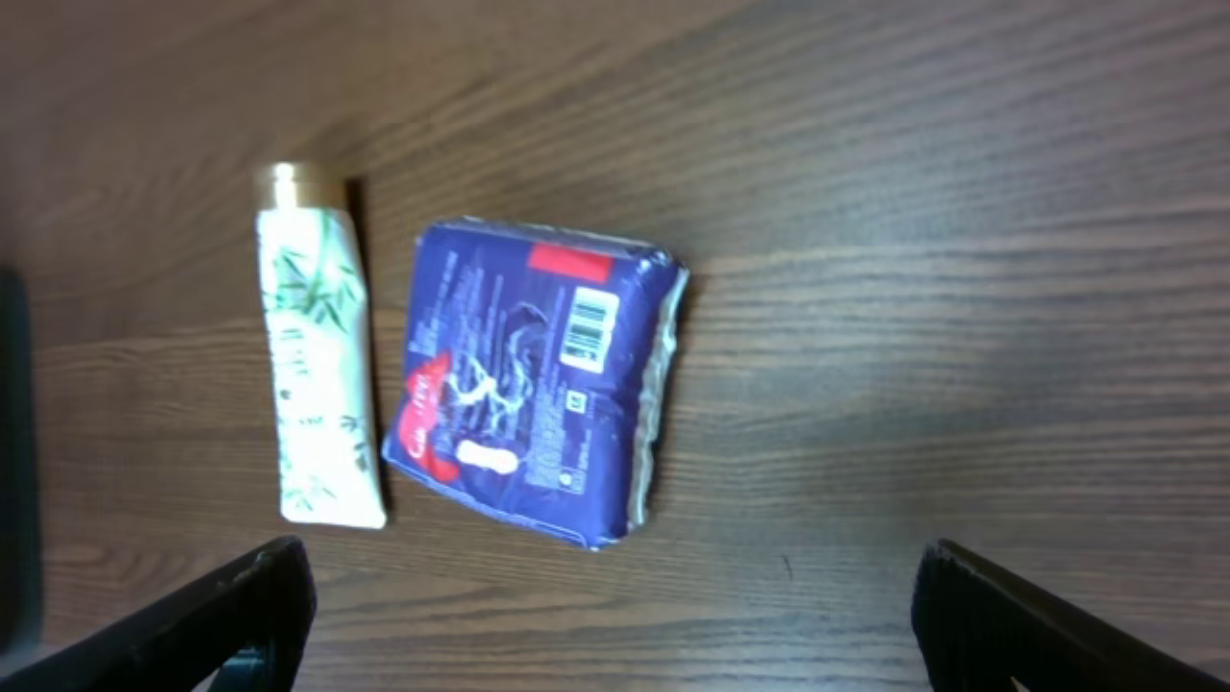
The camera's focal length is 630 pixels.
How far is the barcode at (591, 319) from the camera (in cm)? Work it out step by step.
Actual size ≈ 3.3 cm
Endpoints: (580, 367), (598, 290)
Apparent size = √((598 - 580)² + (367 - 290)²) = 79 px
Distance from the camera = focal length · actual size / apparent size = 630 · 3.3 / 79 = 26.3 cm
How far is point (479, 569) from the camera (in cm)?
35.0
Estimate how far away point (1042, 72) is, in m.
0.246
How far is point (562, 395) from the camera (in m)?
0.264
